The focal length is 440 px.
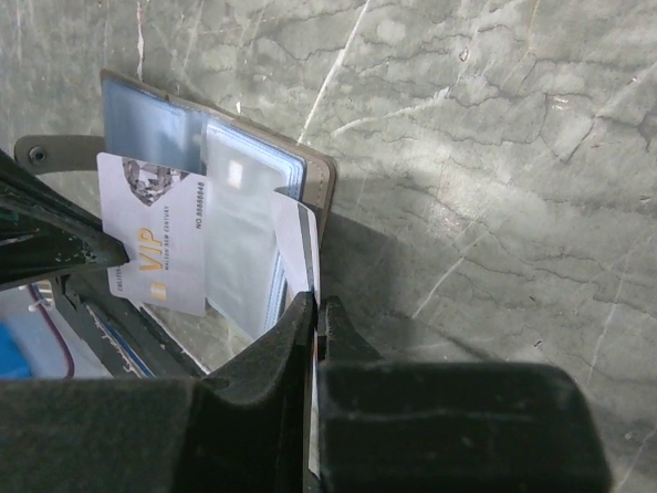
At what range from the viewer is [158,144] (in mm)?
212

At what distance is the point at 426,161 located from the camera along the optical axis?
0.134 meters

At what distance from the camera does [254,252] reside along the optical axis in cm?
19.3

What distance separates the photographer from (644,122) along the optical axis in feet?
0.311

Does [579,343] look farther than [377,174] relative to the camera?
No

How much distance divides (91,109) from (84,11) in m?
0.059

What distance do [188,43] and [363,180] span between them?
0.372 feet

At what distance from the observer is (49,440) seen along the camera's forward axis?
3.1 centimetres

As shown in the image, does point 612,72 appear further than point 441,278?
No

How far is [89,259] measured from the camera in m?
0.220

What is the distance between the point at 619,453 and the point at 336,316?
0.087 m

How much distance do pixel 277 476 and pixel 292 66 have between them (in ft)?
0.459

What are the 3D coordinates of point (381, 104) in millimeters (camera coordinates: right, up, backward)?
(17, 46, -139)

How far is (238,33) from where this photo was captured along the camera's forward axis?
17.5 centimetres

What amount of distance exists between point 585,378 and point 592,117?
0.070 m

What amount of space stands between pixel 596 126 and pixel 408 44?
0.057 metres

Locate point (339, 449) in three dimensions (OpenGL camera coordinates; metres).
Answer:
(0.001, -0.014, -0.030)

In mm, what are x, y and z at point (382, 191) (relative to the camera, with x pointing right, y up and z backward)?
(18, 19, -148)

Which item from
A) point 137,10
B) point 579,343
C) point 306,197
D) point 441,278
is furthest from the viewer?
point 137,10

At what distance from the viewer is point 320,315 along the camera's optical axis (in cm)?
12.5

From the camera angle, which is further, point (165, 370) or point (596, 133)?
point (165, 370)

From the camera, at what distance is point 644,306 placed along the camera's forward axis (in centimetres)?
10.4

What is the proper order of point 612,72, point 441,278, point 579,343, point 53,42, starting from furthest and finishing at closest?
point 53,42 > point 441,278 > point 579,343 > point 612,72
